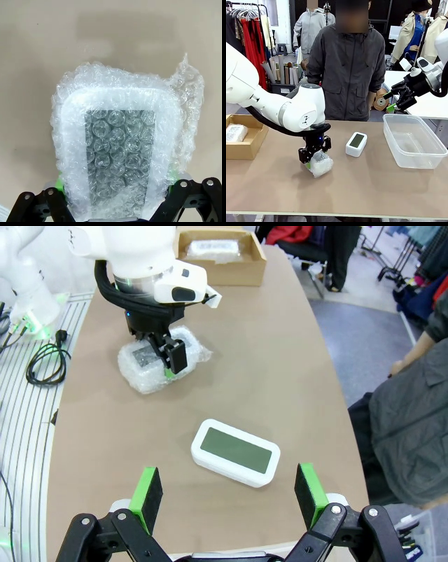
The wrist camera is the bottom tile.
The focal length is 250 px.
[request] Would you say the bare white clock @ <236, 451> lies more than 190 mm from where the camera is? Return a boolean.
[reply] True
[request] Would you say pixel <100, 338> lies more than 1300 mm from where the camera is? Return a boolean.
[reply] False
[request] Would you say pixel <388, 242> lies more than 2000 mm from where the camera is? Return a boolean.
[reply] True
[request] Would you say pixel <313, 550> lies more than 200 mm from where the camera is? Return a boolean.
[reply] False
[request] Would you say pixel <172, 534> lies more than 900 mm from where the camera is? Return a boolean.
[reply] False
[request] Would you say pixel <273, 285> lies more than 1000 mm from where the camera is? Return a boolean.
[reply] False
